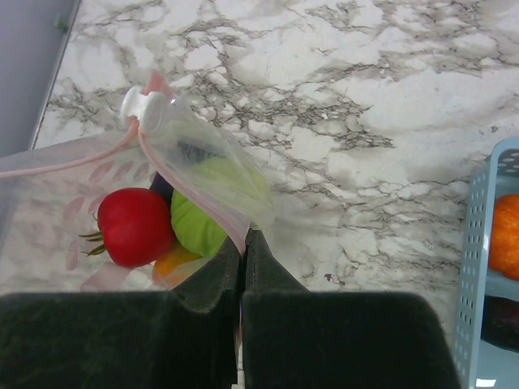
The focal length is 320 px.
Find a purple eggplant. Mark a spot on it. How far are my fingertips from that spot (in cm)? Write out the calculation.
Where the fingertips would meet: at (249, 238), depth ≈ 14.9 cm
Purple eggplant: at (499, 327), depth ≈ 27.9 cm
Forward = object depth - fingertip depth = 27.9 - 14.9 = 13.0 cm
Right of the fingertips ≈ 21.8 cm
Down from the fingertips ≈ 9.7 cm
Straight-line distance = √(forward² + right² + down²) = √(13.0² + 21.8² + 9.7²) = 27.2 cm
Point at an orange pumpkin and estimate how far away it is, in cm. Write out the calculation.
Position in the image: (503, 257)
Edge pixels: (503, 196), (503, 275)
Size in pixels = 275 - 196 = 79 px
Actual size ≈ 7.4 cm
Depth = focal length · actual size / size in pixels = 320 · 7.4 / 79 = 30.0 cm
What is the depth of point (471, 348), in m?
0.26
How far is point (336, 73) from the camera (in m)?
0.40
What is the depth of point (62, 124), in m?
0.52
